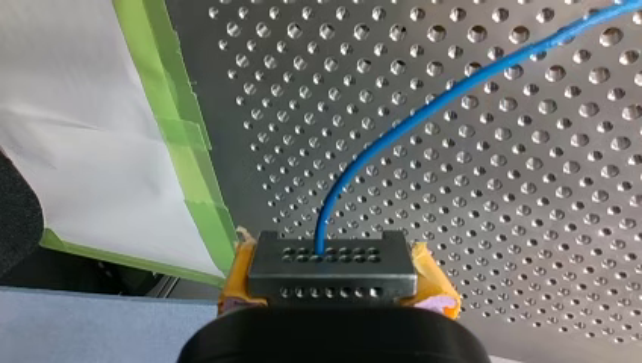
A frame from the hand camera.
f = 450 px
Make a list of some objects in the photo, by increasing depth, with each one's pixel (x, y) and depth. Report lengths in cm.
green tape: [150, 38]; 30.1 cm
white paper sheet: [77, 123]; 40.6 cm

